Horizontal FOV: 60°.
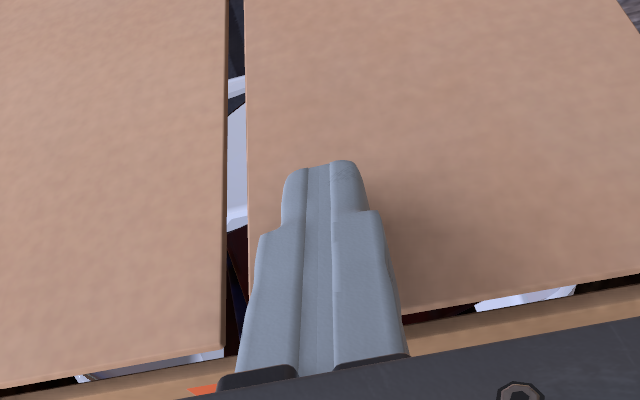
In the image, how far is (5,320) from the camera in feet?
0.548

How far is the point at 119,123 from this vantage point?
20.7 centimetres

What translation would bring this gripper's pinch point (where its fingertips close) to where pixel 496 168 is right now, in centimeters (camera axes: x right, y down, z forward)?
(4.8, -0.8, 0.4)

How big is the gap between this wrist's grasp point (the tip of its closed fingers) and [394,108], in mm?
44

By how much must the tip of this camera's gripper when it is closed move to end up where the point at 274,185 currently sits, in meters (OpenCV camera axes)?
(-0.016, -0.003, 0.018)

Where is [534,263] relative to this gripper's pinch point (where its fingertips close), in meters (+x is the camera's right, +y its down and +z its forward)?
(0.052, 0.017, -0.015)

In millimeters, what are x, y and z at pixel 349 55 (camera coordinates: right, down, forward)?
(11, -52, 197)

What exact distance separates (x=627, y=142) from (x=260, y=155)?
0.354 feet

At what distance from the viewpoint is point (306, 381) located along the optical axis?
0.066 m

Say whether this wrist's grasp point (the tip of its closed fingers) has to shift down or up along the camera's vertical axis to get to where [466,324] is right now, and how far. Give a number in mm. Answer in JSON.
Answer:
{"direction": "down", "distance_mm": 34}

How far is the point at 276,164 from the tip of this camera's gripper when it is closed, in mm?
30

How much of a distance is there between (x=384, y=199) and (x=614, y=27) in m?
0.096

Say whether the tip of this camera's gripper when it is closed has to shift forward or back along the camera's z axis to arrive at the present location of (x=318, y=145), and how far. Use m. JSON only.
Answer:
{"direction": "forward", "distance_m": 0.023}

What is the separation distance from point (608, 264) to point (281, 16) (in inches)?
5.90

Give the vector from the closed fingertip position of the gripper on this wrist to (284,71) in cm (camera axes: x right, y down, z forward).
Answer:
(-1.5, -4.6, 4.7)

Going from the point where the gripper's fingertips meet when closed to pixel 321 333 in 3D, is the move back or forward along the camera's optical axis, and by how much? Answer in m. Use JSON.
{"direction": "back", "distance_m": 0.061}

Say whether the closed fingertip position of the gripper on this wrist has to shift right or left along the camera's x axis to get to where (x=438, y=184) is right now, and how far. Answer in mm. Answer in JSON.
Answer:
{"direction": "right", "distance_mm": 32}

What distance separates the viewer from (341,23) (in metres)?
0.208

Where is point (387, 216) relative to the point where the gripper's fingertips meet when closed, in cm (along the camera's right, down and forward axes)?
(1.7, 0.6, 0.3)

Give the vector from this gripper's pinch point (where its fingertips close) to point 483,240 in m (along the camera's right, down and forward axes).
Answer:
(0.041, 0.012, -0.008)
